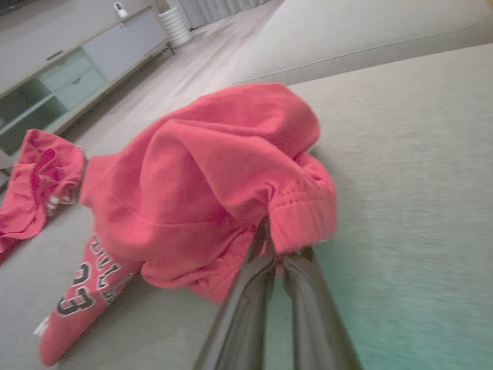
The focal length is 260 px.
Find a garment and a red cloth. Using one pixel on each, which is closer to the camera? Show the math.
Garment: at (215, 170), depth ~ 12.1 cm
Red cloth: at (47, 172), depth ~ 33.4 cm
Compare the depths: 12.1 < 33.4
Closer: garment
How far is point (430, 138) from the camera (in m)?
0.193
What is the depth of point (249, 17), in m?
2.846
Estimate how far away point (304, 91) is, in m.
0.330
